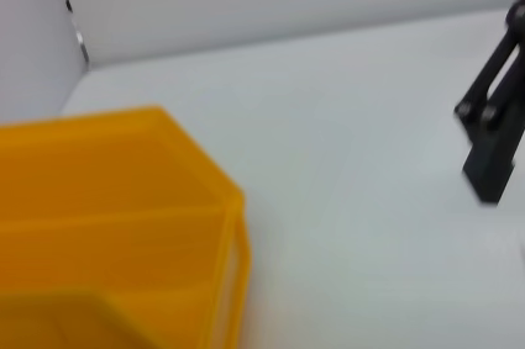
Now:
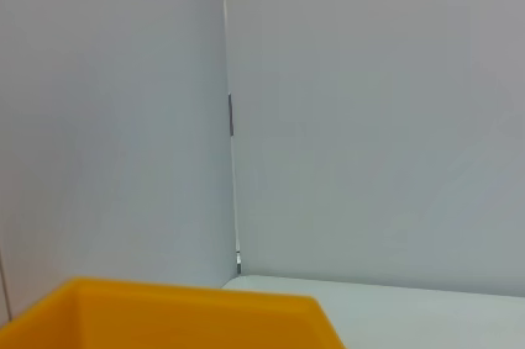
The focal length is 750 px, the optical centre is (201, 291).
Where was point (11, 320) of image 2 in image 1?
out of view
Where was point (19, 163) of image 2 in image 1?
out of view
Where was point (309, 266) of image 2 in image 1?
[166, 42]
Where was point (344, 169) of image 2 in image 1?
out of view
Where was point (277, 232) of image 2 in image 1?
[119, 8]
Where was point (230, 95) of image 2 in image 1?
out of view
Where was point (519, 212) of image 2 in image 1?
out of view
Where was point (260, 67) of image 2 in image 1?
out of view
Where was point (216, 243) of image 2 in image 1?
[50, 40]
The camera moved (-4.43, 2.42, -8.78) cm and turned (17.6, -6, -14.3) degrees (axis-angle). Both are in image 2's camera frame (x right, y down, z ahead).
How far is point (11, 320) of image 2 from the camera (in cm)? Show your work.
In image 1: out of view, so can't triangulate
Depth ≈ 49.7 cm
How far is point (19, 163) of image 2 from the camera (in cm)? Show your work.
In image 1: out of view, so can't triangulate
Depth ≈ 48.9 cm
